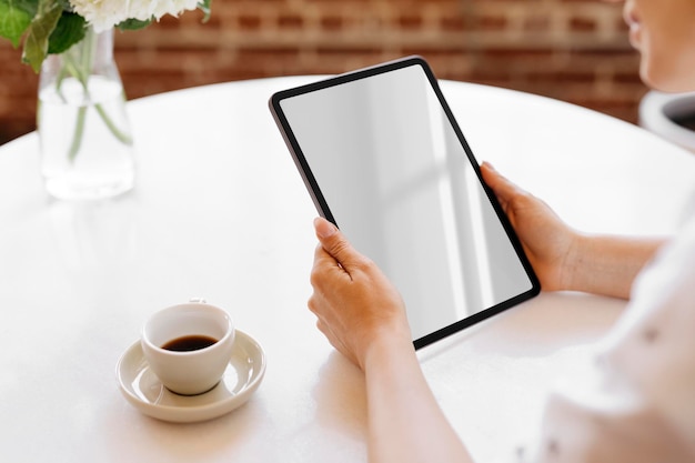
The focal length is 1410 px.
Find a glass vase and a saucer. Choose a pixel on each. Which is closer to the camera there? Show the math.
Glass vase: pixel (83, 122), depth ≈ 140.5 cm
Saucer: pixel (192, 404), depth ≈ 112.6 cm
Comparison: 112.6 < 140.5
Answer: saucer
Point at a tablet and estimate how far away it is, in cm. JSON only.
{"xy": [406, 192], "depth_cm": 126.2}
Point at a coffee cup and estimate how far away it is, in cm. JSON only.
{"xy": [189, 346], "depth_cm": 115.1}
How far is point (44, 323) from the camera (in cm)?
124.2
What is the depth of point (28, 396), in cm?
115.1
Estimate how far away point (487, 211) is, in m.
1.299
